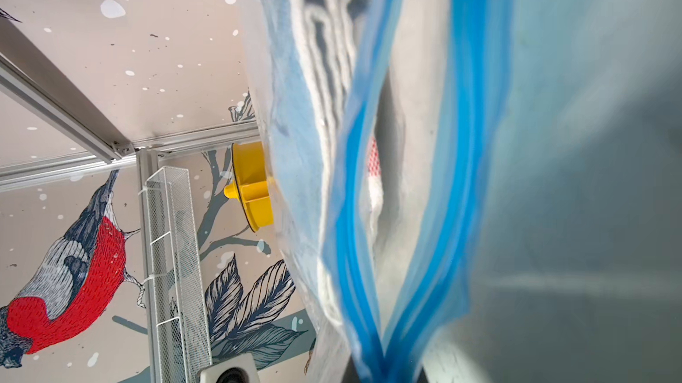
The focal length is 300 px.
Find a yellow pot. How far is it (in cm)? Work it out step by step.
Position in the image: (250, 188)
Opposite edges: (240, 145), (252, 230)
Span in pixels = sqrt((252 - 240)**2 + (230 - 145)**2) = 86 px
Physical span ~ 15.4 cm
Distance from the camera = focal length * physical span / span in pixels = 300 * 15.4 / 86 = 53.7 cm
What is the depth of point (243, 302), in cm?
70.2
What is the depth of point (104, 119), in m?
0.648
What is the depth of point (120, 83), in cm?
58.5
